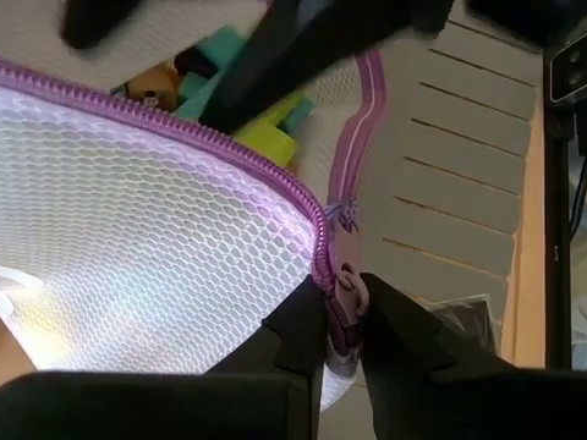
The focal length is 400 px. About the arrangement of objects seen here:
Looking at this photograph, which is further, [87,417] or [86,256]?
[86,256]

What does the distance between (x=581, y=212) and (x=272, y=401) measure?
1.171ft

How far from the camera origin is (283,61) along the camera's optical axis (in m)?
0.107

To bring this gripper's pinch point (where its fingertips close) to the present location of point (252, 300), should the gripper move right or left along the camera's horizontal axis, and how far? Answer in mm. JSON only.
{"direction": "left", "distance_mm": 26}

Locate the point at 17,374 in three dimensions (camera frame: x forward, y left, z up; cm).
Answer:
(23.3, 16.3, -9.1)

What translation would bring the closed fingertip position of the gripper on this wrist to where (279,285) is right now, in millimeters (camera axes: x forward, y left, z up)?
(20, 16, -1)

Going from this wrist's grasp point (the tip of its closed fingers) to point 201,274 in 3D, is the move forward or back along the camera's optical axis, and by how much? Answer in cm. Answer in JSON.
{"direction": "forward", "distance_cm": 3.0}

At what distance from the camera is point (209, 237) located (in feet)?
0.422

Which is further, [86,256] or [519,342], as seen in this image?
[519,342]

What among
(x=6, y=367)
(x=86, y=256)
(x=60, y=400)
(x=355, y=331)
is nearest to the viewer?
(x=60, y=400)

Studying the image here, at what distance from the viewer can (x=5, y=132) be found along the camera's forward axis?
0.113 m

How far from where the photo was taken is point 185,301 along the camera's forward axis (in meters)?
0.149

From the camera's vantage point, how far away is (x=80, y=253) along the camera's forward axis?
14.6 centimetres

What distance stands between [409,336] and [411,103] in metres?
0.276

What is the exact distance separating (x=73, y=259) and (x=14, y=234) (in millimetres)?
22

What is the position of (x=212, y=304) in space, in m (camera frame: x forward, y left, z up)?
(0.145, 0.030, -0.031)

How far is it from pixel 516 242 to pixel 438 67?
15.3 cm

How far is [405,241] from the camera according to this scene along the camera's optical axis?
0.942ft

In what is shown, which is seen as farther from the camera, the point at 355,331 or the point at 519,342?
the point at 519,342

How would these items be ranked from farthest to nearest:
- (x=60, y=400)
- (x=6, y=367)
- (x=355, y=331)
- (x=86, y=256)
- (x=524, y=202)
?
(x=524, y=202) > (x=6, y=367) > (x=86, y=256) > (x=355, y=331) > (x=60, y=400)

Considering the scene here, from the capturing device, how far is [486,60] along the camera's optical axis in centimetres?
32.9

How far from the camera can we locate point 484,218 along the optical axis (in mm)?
300

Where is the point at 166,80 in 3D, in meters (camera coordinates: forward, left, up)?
(0.267, 0.085, 0.094)

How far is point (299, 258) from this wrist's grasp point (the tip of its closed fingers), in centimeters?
1.7

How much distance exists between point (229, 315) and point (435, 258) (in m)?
0.192

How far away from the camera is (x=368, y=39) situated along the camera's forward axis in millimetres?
125

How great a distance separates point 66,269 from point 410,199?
227mm
